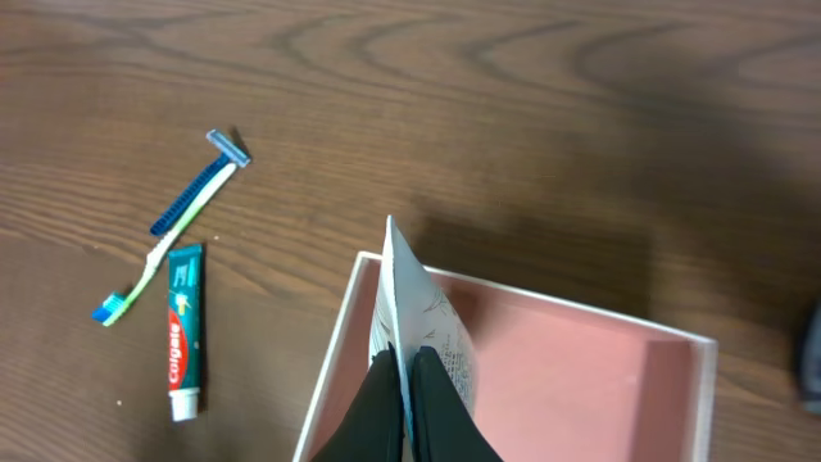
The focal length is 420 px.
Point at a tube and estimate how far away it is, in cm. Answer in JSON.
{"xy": [184, 257], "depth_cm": 37.3}
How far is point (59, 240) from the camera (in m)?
0.42
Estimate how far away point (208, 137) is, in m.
0.38
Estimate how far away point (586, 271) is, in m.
0.31
